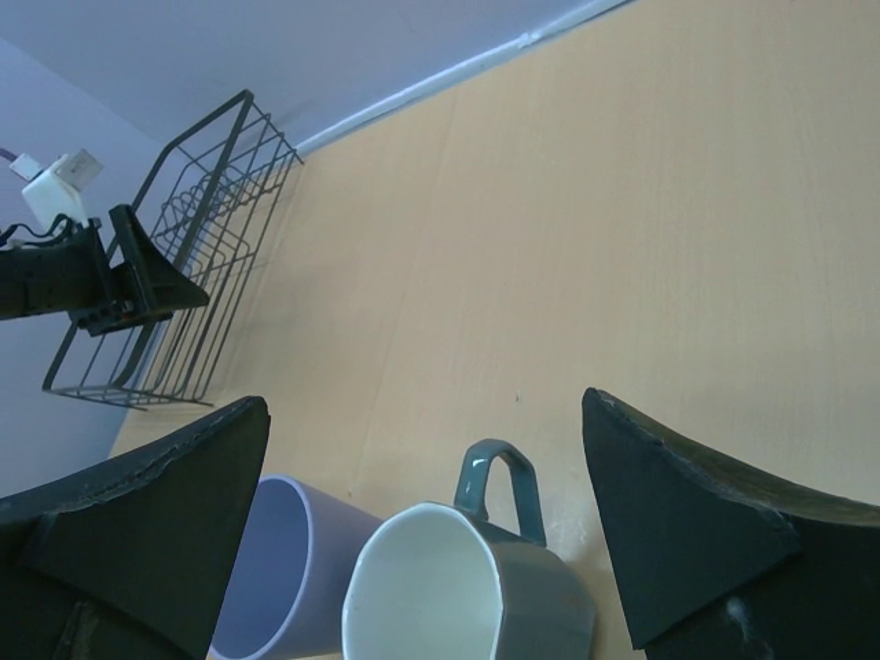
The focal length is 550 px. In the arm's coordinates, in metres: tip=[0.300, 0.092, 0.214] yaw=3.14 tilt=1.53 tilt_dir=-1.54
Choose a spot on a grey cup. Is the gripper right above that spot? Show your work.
Grey cup: at (455, 590)
Where the gripper would land: (661, 553)
Offset right in the picture: about -0.082 m
Offset up in the picture: about -0.017 m
Picture right, in the arm's axes = (cos(yaw), sin(yaw)) = (cos(3.14), sin(3.14)) = (-1.000, 0.002)
Picture up, in the arm's axes = (-sin(yaw), cos(yaw)) = (-0.002, -1.000)
Move = offset right * picture right + offset up * picture up = -0.082 * (-1.000, 0.002) + (-0.017) * (-0.002, -1.000) = (0.082, 0.017) m
Target = tip + move = (0.300, 0.092) + (0.082, 0.017) = (0.382, 0.109) m
Distance to move = sqrt(0.082^2 + 0.017^2) = 0.084 m
Lined up (within 0.02 m)? 0.084 >= 0.02, so no
